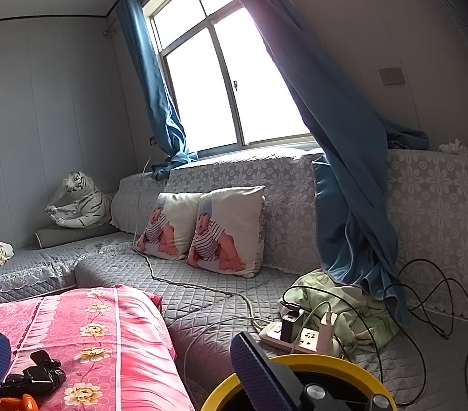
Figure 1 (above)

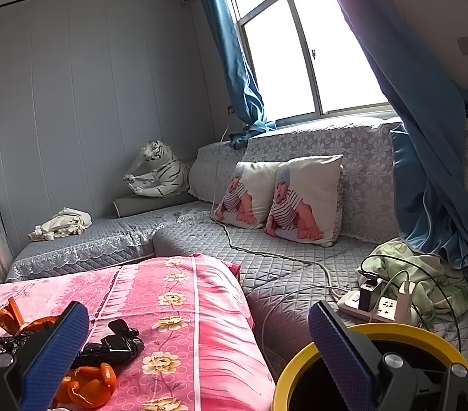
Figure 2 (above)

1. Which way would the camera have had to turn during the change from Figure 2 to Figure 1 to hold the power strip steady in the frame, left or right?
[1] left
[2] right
1
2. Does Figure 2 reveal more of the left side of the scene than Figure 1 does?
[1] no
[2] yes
2
